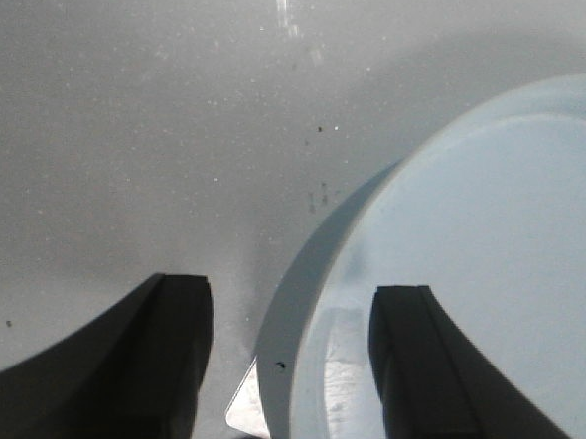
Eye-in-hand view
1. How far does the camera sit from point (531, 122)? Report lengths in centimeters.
15.4 centimeters
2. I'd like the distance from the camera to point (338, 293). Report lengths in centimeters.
14.5 centimeters
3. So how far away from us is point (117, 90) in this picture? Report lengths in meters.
0.124 meters
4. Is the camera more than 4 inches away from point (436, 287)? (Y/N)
Y
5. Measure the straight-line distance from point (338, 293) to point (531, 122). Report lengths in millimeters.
83 millimeters
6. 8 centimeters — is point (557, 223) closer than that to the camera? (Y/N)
N
